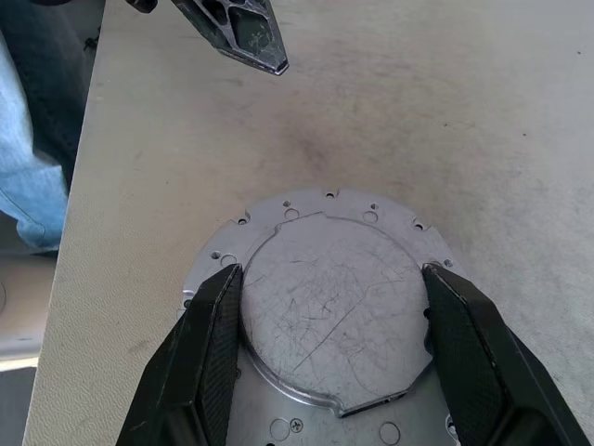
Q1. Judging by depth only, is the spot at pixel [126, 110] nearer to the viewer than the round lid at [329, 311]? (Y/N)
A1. N

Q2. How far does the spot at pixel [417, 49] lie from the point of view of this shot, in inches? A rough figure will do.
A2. 10 in, roughly.

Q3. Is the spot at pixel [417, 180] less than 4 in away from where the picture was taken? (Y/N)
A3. N

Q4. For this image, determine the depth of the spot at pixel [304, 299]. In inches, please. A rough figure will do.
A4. The depth is 4 in.

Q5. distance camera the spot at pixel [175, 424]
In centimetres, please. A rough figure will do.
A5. That's 6 cm.

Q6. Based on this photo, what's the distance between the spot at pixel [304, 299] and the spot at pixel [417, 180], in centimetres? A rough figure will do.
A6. approx 11 cm

